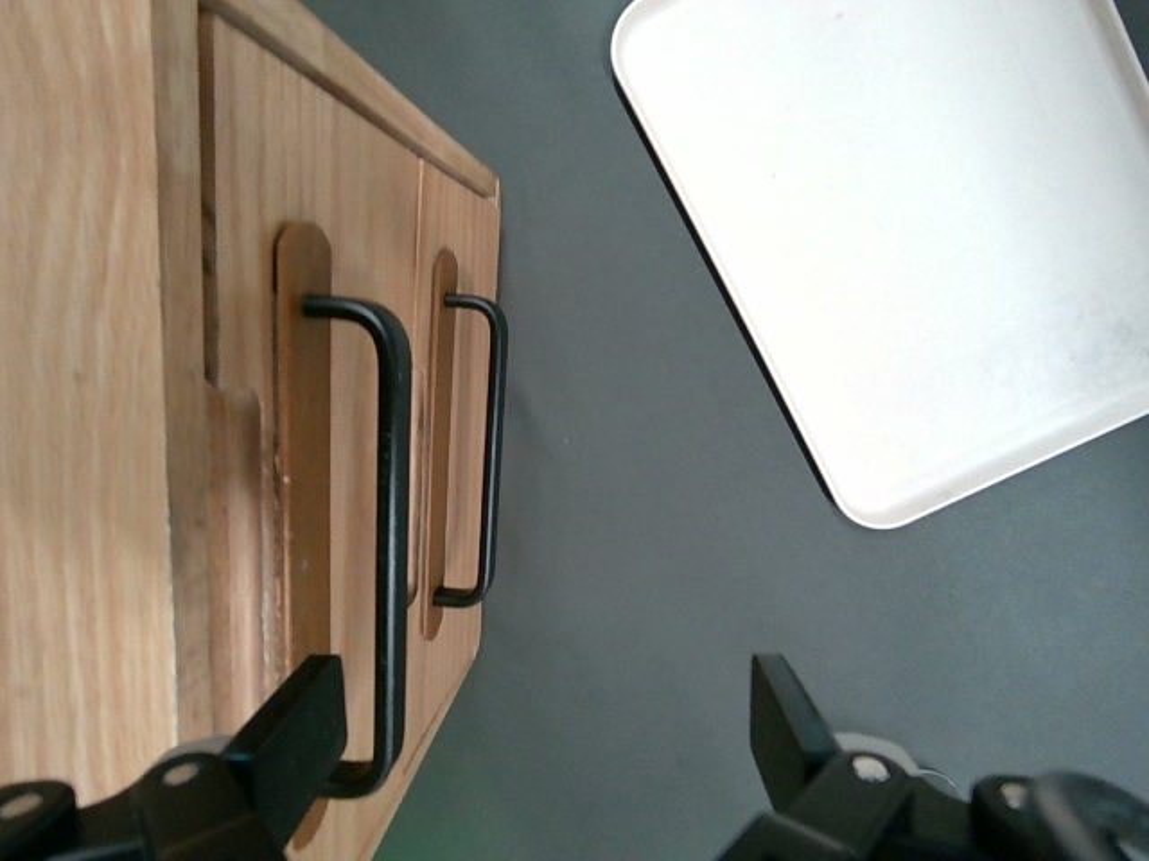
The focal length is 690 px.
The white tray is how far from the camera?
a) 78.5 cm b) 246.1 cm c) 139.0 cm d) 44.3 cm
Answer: d
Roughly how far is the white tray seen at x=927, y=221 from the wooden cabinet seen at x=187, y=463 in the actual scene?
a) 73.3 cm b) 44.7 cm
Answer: b
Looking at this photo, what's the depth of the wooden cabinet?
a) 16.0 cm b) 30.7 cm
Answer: a
